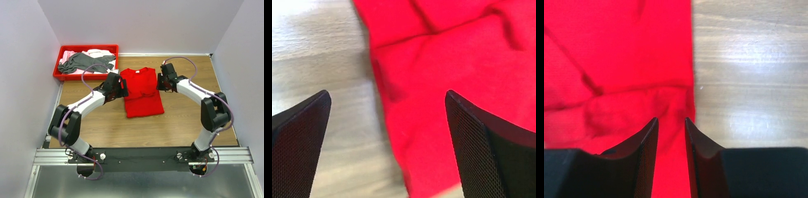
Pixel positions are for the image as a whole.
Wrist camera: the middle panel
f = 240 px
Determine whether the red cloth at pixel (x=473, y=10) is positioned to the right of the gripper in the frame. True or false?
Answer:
True
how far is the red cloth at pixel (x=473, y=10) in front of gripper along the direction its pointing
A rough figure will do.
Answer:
0.11 meters
